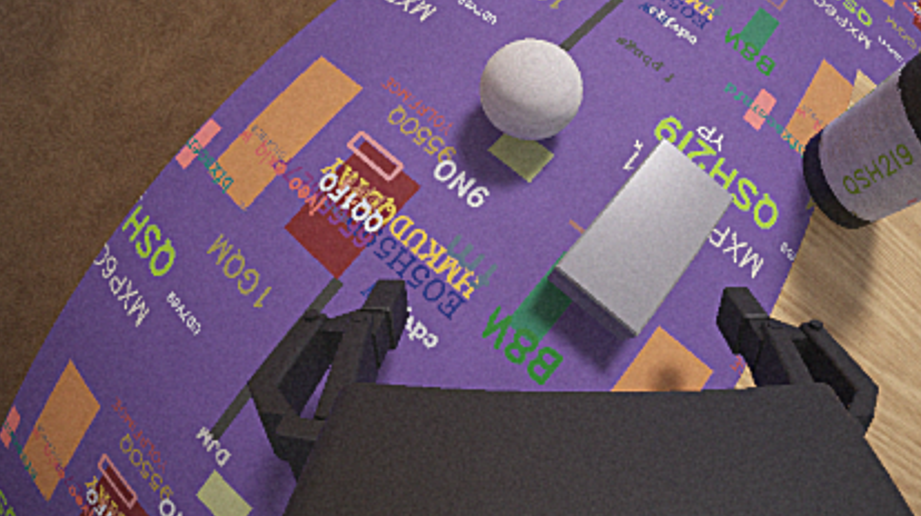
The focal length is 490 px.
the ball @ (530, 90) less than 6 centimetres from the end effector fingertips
nope

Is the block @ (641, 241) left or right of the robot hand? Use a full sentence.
To grasp the block @ (641, 241), the jaws have to slide right.

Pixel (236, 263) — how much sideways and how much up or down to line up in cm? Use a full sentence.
Lining the jaws up with pixel (236, 263) requires a translation of 13.1 centimetres to the left and 0.3 centimetres up.

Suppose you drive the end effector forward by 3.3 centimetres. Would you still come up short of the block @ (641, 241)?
nope

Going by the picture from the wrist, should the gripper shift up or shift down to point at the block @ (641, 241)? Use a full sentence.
In the gripper's camera frame, the direction toward the block @ (641, 241) is up.

